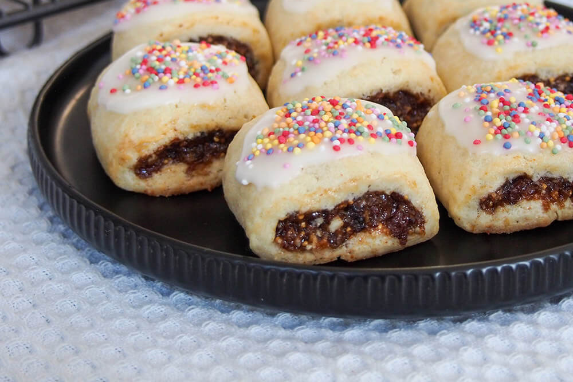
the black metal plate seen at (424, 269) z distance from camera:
31.6 centimeters
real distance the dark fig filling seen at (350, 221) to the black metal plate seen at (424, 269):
2.8 centimeters
